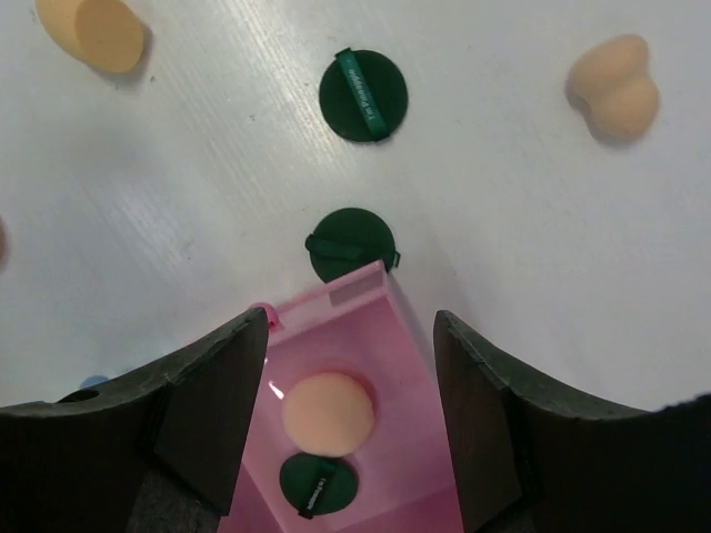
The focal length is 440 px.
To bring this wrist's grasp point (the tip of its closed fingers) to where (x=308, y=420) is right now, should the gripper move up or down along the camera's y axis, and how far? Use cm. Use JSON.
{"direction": "down", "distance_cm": 7.9}

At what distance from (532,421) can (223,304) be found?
249 millimetres

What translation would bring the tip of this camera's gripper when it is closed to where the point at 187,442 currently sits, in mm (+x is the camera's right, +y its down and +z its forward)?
(-29, 16, -64)

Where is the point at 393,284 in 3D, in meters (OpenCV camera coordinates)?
(0.018, 0.014, 0.279)

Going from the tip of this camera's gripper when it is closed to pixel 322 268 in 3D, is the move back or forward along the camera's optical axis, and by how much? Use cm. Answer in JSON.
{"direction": "forward", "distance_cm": 12.6}

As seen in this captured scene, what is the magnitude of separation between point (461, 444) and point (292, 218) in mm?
195

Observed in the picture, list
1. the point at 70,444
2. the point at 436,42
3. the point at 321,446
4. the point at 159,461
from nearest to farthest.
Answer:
the point at 70,444 → the point at 159,461 → the point at 436,42 → the point at 321,446

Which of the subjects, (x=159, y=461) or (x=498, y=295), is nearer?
(x=159, y=461)

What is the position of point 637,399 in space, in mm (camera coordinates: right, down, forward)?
(183, 92, 291)

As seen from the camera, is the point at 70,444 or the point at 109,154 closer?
the point at 70,444

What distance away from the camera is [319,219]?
0.273 meters

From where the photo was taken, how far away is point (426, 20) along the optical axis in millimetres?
253

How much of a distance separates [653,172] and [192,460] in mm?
295

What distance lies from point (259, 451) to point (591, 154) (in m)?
0.287

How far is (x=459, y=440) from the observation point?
0.108 m

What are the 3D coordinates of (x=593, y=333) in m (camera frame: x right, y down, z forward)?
(0.149, 0.046, 0.283)

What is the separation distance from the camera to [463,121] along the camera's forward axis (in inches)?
10.33

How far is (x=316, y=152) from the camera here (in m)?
0.266

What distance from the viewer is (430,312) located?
0.924ft

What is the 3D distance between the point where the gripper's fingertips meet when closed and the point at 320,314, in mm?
59

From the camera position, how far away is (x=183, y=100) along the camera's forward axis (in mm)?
262

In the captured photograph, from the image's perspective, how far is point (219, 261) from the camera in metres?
0.278

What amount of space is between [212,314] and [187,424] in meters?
0.209

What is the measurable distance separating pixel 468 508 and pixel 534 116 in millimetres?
232

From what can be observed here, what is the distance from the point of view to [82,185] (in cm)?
27.1

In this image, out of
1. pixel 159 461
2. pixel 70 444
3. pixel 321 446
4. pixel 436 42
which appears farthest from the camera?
pixel 321 446
